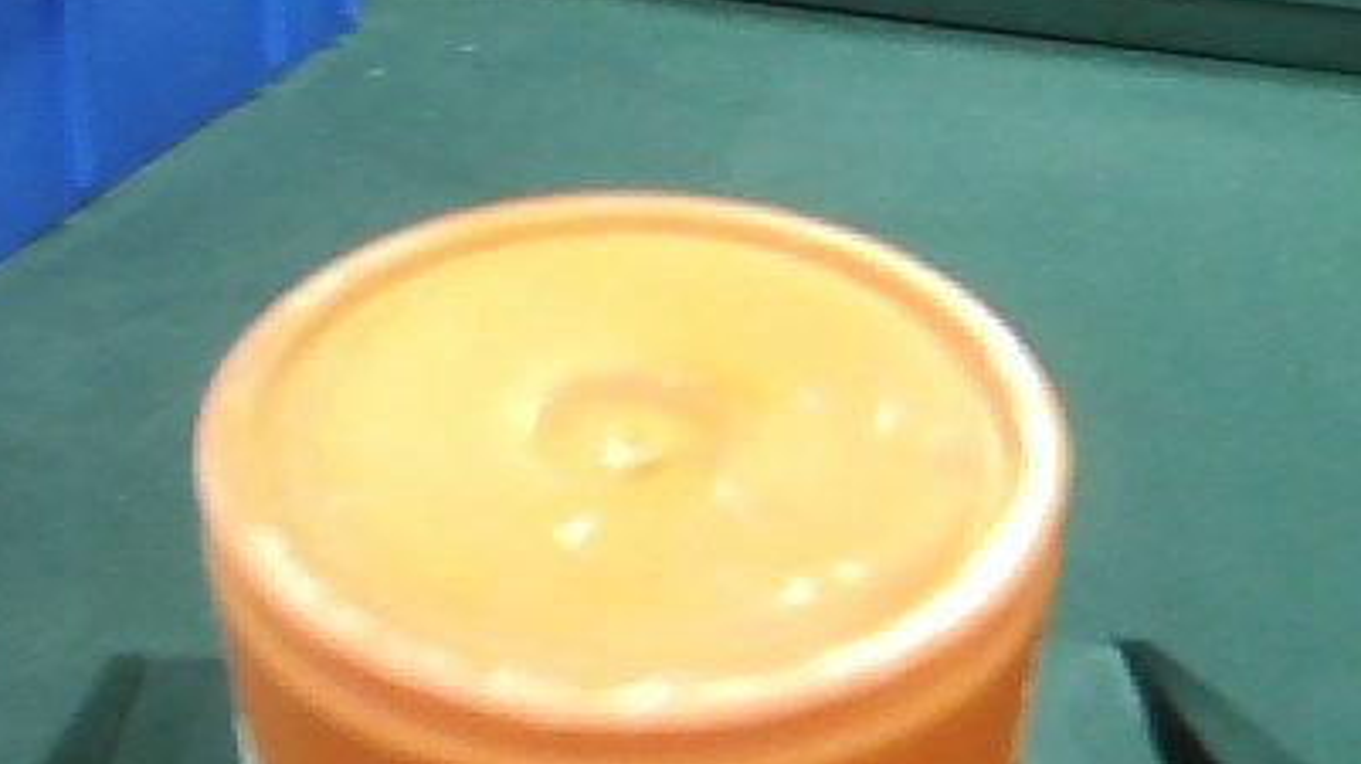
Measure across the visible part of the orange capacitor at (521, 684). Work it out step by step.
True size ~ 3.8 cm
Opposite edges: (232, 684), (1030, 684)
Size in pixels = 1030 - 232 = 798 px
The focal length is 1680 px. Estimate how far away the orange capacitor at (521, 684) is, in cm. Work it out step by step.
Depth = focal length * true size / size in pixels = 1680 * 3.8 / 798 = 8.0 cm
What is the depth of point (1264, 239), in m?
0.80
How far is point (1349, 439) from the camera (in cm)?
63.6
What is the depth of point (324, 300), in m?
0.09
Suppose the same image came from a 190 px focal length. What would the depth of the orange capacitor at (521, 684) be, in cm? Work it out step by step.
Depth = focal length * true size / size in pixels = 190 * 3.8 / 798 = 0.9 cm
